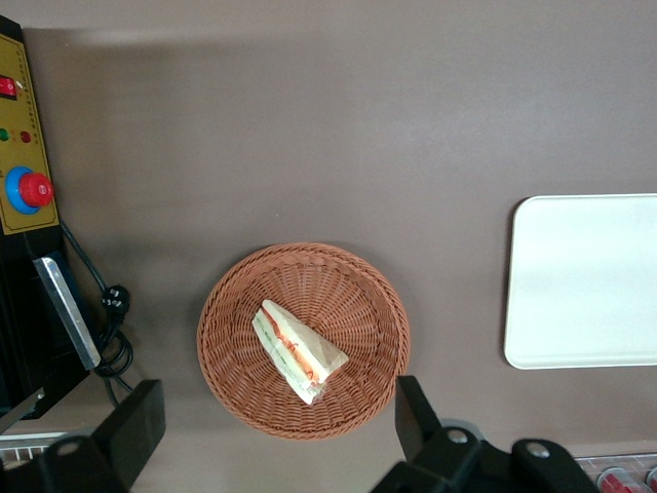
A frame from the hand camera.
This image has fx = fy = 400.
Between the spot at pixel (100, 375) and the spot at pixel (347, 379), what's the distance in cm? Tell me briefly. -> Estimated: 37.0 centimeters.
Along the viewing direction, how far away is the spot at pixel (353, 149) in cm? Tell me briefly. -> Somewhere near 54.6 centimeters.
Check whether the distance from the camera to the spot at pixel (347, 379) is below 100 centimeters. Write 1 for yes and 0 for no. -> 1
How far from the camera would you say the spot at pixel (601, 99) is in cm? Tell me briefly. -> Maybe 53.8 centimeters.
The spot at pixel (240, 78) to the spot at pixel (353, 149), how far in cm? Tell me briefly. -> Close to 17.6 centimeters.
